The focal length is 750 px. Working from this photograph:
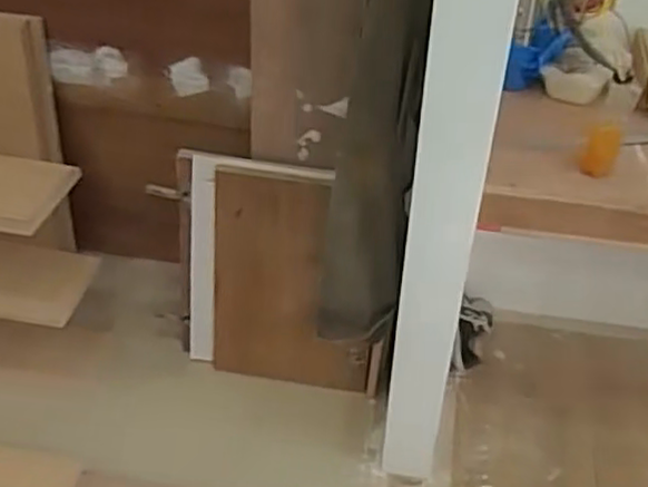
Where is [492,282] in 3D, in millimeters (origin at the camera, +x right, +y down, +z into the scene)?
(432, 99, 1888)

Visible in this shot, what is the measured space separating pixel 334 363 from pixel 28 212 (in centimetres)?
71.9

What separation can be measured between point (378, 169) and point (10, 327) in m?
1.043

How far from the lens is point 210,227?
1.651m

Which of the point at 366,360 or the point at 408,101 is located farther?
the point at 366,360

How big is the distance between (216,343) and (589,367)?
904 mm

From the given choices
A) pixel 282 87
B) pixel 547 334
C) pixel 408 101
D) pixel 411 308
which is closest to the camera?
pixel 408 101

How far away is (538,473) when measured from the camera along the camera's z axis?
1633mm

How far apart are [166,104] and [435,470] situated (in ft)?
3.262

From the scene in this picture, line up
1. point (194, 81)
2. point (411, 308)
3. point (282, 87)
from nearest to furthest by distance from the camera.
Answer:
point (411, 308) → point (282, 87) → point (194, 81)

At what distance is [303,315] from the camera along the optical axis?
165.4 cm

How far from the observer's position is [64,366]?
1772mm

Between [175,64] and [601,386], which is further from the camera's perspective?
[601,386]

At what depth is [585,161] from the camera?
113.9cm

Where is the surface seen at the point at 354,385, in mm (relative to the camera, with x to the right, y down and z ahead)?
(73, 322, 1733)

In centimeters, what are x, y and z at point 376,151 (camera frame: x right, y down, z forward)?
(8.8, -15.2, 121.7)

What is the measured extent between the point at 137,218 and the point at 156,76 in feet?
1.451

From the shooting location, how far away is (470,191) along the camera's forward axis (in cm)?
116.5

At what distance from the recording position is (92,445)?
166.1 centimetres

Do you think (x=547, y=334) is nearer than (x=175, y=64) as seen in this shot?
No

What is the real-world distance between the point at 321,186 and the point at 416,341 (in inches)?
15.12

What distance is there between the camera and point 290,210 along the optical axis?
1544 millimetres

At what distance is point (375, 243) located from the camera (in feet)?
4.336
